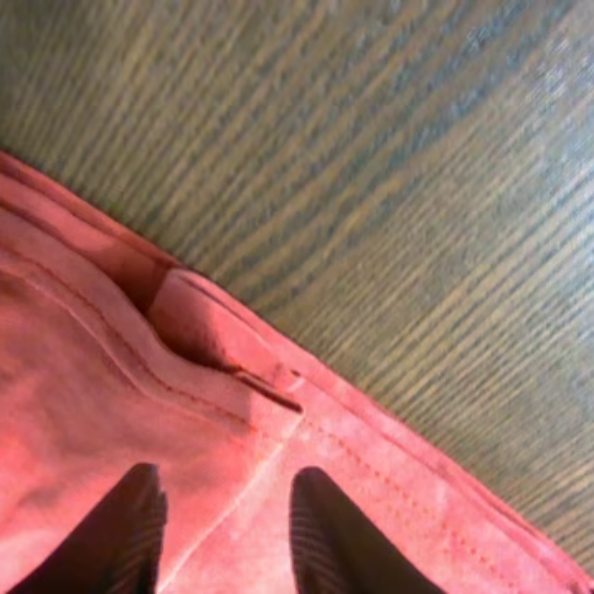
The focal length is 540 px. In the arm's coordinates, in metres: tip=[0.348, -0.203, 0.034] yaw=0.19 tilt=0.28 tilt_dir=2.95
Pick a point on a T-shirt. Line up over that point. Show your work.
T-shirt: at (28, 360)
Spot straight below the gripper: (262, 398)
Error right in the picture ≈ -0.062 m
Error up in the picture ≈ 0.003 m
Picture right, in the arm's axes = (cos(yaw), sin(yaw)) = (cos(0.19), sin(0.19)) = (0.982, 0.189)
Picture up, in the arm's axes = (-sin(yaw), cos(yaw)) = (-0.189, 0.982)
Move = error right · picture right + error up · picture up = -0.062 · (0.982, 0.189) + 0.003 · (-0.189, 0.982) = (-0.061, -0.009) m
Goal = tip + move = (0.348, -0.203) + (-0.061, -0.009) = (0.287, -0.212) m
Distance to move = √((-0.061)² + (-0.009)²) = 0.062 m
Lined up to begin with (within 0.02 m)? 0.062 ≥ 0.02, so no
